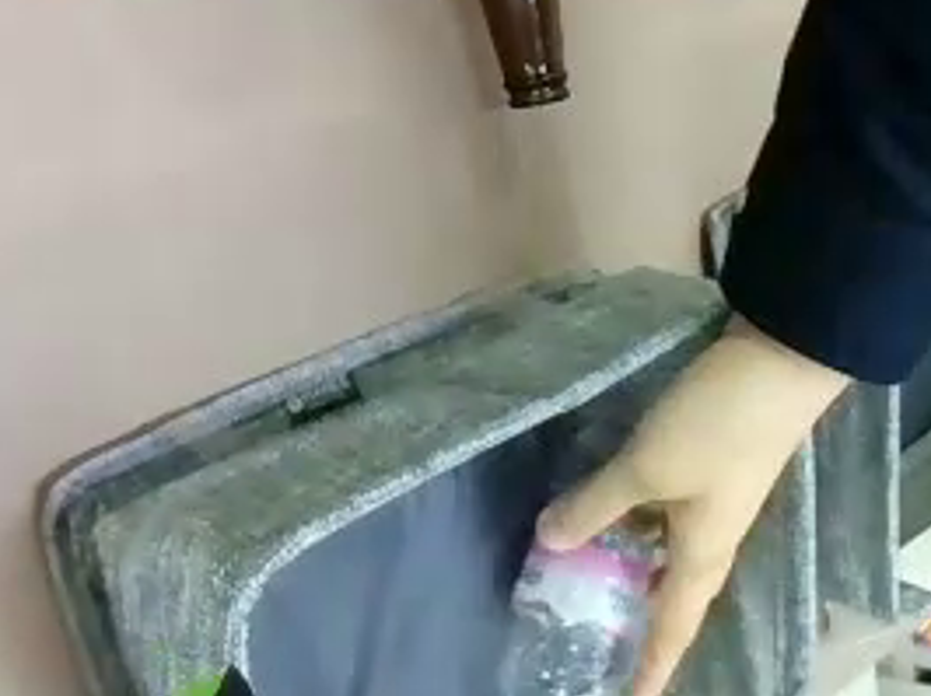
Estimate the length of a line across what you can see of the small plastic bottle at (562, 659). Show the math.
Actual span ≈ 5.3 cm
Opposite edges: (509, 648), (632, 674)
Span in the image = sqrt((632 - 509)^2 + (674 - 648)^2) = 126 px
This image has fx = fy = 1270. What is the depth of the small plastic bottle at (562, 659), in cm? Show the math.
Depth = focal length * actual span / span in the image = 1270 * 5.3 / 126 = 53.4 cm
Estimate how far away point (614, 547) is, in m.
0.510
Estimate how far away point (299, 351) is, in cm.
46.9
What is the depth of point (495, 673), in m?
0.543
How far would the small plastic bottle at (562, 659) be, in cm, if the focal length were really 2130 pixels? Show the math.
Depth = focal length * actual span / span in the image = 2130 * 5.3 / 126 = 89.6 cm
